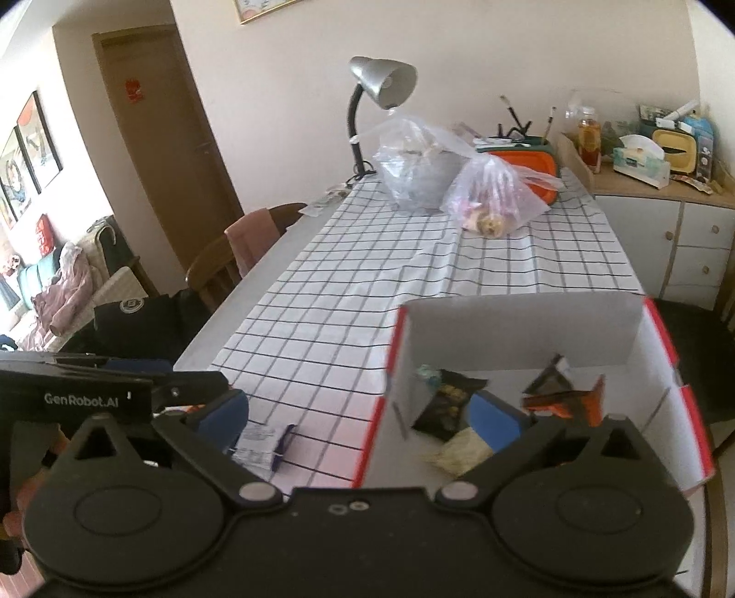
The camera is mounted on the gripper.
- farther from camera (the spot at (184, 121) vs the box at pixel (519, 331)): spot at (184, 121)
- line length the spot at (280, 149) to the box at pixel (519, 331) (mm): 1133
- more distant: the spot at (522, 182) or the spot at (206, 201): spot at (206, 201)
- nearer the camera, the spot at (280, 149) or the spot at (372, 296): spot at (372, 296)
- depth to the spot at (309, 384) (mm): 447
- the spot at (206, 201) to the spot at (309, 384) straight line (mm): 2478
- the spot at (466, 48) camera distance (mm): 760
